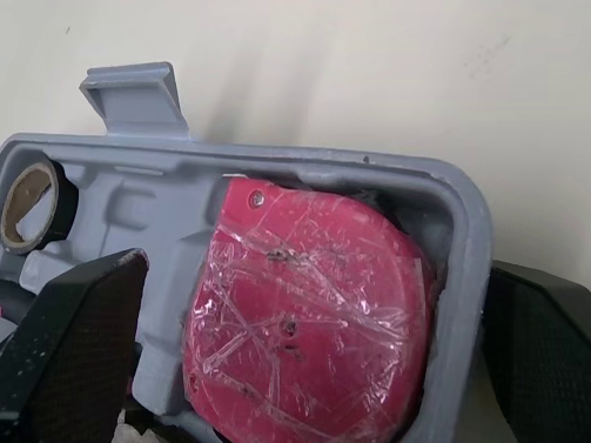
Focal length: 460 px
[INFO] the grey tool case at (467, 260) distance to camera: 3.1 inches
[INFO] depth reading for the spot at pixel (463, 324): 3.0 inches
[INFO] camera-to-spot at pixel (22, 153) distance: 7.0 inches
